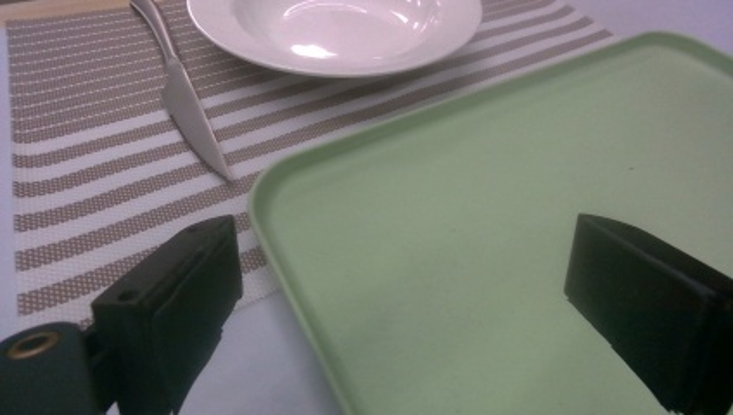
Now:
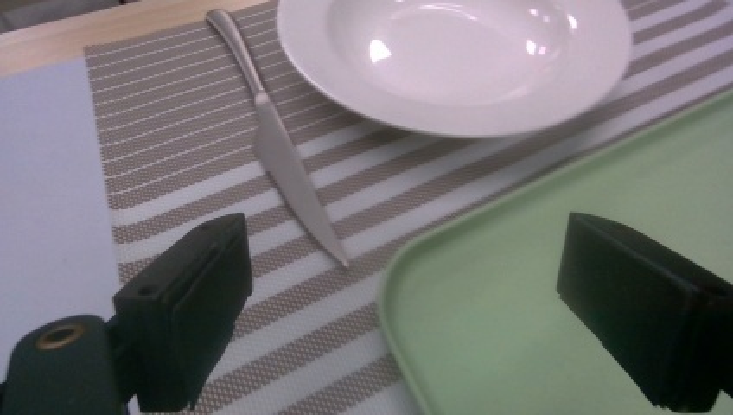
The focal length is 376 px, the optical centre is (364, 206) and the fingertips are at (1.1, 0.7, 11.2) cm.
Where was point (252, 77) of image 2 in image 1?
[167, 47]
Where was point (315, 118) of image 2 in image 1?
[222, 80]
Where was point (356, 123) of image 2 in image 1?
[258, 83]
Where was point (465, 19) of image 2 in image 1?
[358, 12]
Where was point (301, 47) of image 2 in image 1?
[206, 15]
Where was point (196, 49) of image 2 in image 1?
[118, 27]
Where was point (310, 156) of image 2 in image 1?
[212, 106]
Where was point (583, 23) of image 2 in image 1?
[445, 2]
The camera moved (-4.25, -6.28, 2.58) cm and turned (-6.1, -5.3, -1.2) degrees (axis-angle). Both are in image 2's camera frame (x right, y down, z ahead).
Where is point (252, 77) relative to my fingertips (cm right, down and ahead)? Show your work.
Match in image 1: (167, 47)
Lens distortion: small
With the camera's turn undone = (167, 47) rotated by (6.1, 5.3, 1.2) degrees = (204, 2)
Shift in y = 2 − 77 = -75 px
Pixels from centre = 2 − 206 = -204 px
Depth = (focal length × move down − pixels from centre × move ahead) ÷ shift = (376 × (-6.28) − (-204) × 2.58) ÷ (-75) = (-2361.28 − (-526.32)) ÷ (-75) = -1834.96 ÷ (-75) = 24.5 cm
Right of the camera = (x − centre x) × depth ÷ focal length = (252 − 364) × 24.5 ÷ 376 = -7.3 cm
Down from the camera = (y − centre y) × depth ÷ focal length = (77 − 206) × 24.5 ÷ 376 = -8.4 cm
Offset = (right, down, depth) − fingertips = (-7.3, -8.4, 24.5) − (1.1, 0.7, 11.2) = (-8.4, -9.1, 13.3) cm
Would the fingertips close on that exact spot? no
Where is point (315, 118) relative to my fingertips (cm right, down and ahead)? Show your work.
Match in image 1: (222, 80)
Lens distortion: small
With the camera's turn undone = (222, 80) rotated by (6.1, 5.3, 1.2) degrees = (259, 36)
Shift in y = 36 − 118 = -82 px
Pixels from centre = 36 − 206 = -170 px
Depth = (focal length × move down − pixels from centre × move ahead) ÷ shift = (376 × (-6.28) − (-170) × 2.58) ÷ (-82) = (-2361.28 − (-438.6)) ÷ (-82) = -1922.68 ÷ (-82) = 23.4 cm
Right of the camera = (x − centre x) × depth ÷ focal length = (315 − 364) × 23.4 ÷ 376 = -3.0 cm
Down from the camera = (y − centre y) × depth ÷ focal length = (118 − 206) × 23.4 ÷ 376 = -5.5 cm
Offset = (right, down, depth) − fingertips = (-3.0, -5.5, 23.4) − (1.1, 0.7, 11.2) = (-4.1, -6.2, 12.2) cm
Would the fingertips close on that exact spot? no
